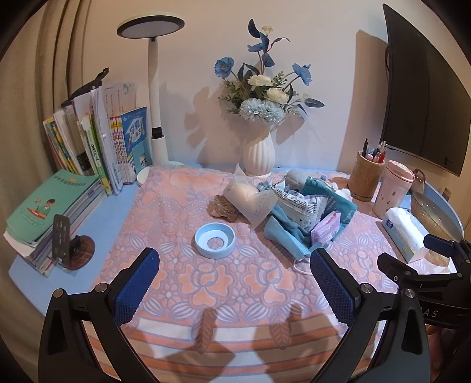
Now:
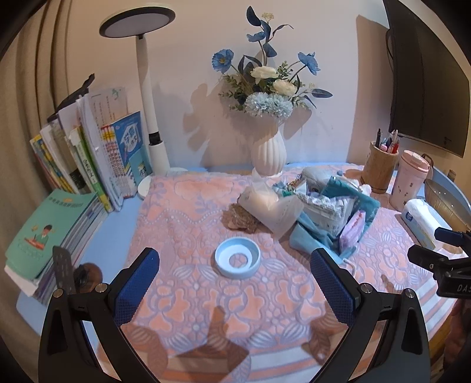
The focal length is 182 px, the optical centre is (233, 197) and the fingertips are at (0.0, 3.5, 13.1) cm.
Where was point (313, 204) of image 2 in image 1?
[288, 199]
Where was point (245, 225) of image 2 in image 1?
[225, 214]
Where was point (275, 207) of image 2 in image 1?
[252, 199]
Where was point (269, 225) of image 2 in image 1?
[248, 216]
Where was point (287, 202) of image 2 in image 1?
[264, 195]
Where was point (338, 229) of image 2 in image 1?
[310, 225]
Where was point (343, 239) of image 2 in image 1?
[314, 234]
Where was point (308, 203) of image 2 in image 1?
[283, 198]
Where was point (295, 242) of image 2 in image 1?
[269, 232]
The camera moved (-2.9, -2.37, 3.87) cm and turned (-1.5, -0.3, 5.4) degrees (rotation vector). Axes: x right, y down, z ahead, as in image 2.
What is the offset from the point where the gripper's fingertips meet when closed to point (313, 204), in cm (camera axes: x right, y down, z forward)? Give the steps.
Match in image 1: (288, 199)
Lens distortion: too large to triangulate
Depth: about 26.3 cm
Right of the camera: about 12.4 cm
Down from the camera: about 1.2 cm
From the fingertips = (right, down, depth) - fingertips = (12.4, 1.2, 26.3) - (0.0, 3.5, 13.1) = (12.4, -2.3, 13.2) cm
Would the fingertips close on that exact spot? no
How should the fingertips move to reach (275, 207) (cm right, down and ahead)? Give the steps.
Match in image 1: (252, 199)
Lens distortion: small
Corrected for the turn = (252, 199) rotated by (1.5, 0.3, -5.4) degrees = (253, 192)
Parallax in x = 253 - 275 = -22 px
Pixels from centre = 253 - 233 = 20 px
Depth = (focal length * move right - pixels from centre * move ahead) / parallax = (182 * (-2.9) - 20 * 3.87) / (-22) = (-527.8 - 77.4) / (-22) = -605.2 / (-22) = 27.5 cm
Right of the camera = (x - centre x) * depth / focal length = (275 - 233) * 27.5 / 182 = 6.3 cm
Down from the camera = (y - centre y) * depth / focal length = (207 - 197) * 27.5 / 182 = 1.5 cm
From the fingertips = (right, down, depth) - fingertips = (6.3, 1.5, 27.5) - (0.0, 3.5, 13.1) = (6.3, -2.0, 14.4) cm
Would the fingertips close on that exact spot? no
